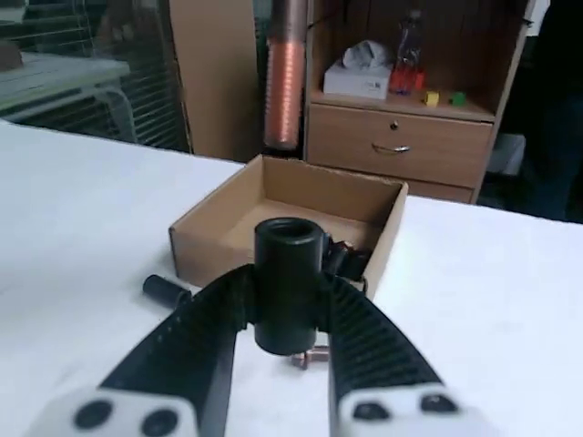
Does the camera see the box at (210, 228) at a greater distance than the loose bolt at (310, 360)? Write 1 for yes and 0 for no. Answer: 1
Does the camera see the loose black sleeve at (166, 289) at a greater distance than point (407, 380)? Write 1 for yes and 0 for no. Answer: 1
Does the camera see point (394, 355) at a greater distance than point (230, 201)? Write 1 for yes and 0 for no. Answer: 0
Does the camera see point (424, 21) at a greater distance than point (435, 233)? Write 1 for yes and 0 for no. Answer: 1
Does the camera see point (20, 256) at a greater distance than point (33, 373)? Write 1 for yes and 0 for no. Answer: 1
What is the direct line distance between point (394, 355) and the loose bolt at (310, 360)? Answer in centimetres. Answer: Roughly 18.1 cm.
